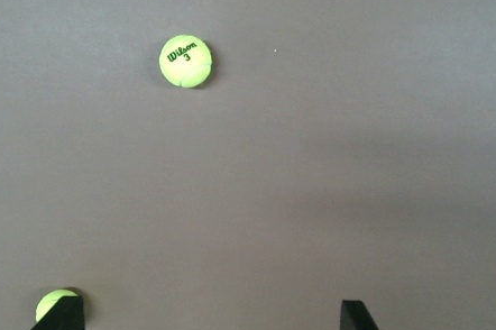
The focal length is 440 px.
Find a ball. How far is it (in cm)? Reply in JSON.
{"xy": [185, 58], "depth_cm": 56.1}
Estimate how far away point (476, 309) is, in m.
0.673
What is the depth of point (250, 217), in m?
0.657
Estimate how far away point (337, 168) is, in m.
0.641
